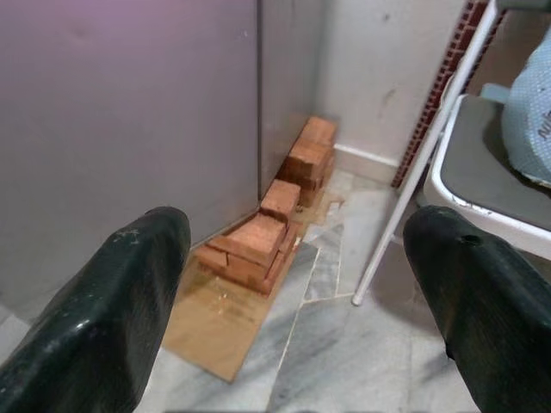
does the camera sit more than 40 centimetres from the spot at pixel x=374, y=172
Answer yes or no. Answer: Yes.
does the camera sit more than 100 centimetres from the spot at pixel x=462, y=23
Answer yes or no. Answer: No.
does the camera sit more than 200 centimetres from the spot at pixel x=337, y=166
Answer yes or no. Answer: No.
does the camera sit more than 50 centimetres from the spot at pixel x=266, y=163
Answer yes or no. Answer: Yes.
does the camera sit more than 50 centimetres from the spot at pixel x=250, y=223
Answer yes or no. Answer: Yes.
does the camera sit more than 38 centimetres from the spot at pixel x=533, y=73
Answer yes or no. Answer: Yes.
